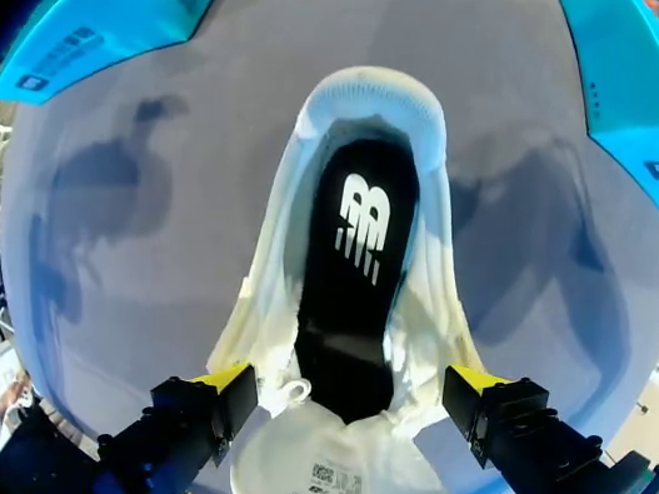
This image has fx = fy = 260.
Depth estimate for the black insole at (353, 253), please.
149 millimetres
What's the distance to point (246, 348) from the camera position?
101 millimetres
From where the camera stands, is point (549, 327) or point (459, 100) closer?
Point (459, 100)
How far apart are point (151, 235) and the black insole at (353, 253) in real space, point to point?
174 millimetres
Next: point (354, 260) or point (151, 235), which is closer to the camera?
Point (354, 260)
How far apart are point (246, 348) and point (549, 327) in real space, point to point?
282 millimetres
